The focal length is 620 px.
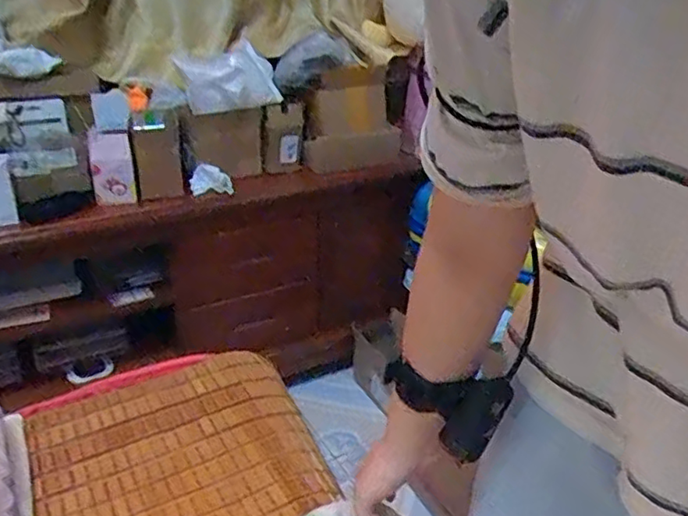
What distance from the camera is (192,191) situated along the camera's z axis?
1.233 meters

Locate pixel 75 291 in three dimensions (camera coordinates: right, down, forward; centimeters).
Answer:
(-54.6, 6.7, 125.1)

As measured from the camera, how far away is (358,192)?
1.438 m

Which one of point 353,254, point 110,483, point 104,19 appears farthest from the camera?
point 353,254

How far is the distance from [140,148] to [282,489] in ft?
2.432

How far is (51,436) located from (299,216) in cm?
77.7

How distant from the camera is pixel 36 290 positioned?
1211 mm

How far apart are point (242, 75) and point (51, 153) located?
388 millimetres

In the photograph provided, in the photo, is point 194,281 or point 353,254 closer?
point 194,281

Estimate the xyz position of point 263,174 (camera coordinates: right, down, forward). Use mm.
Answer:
(-170, -175, 1298)

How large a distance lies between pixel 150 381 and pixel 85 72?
697 millimetres

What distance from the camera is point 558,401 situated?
0.466m

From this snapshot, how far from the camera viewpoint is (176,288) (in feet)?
4.254

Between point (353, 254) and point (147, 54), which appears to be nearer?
point (147, 54)

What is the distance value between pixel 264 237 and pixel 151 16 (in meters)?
0.515

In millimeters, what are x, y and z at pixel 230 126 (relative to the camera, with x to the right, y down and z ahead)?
(-222, -257, 1202)

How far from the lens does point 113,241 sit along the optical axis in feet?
3.926

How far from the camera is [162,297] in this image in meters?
1.293

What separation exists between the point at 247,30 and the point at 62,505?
99.6 cm

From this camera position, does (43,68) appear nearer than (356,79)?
Yes

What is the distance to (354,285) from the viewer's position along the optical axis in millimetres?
1554

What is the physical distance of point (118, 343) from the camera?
4.338ft

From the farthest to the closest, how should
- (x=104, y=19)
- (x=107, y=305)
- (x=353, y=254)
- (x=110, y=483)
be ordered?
1. (x=353, y=254)
2. (x=107, y=305)
3. (x=104, y=19)
4. (x=110, y=483)
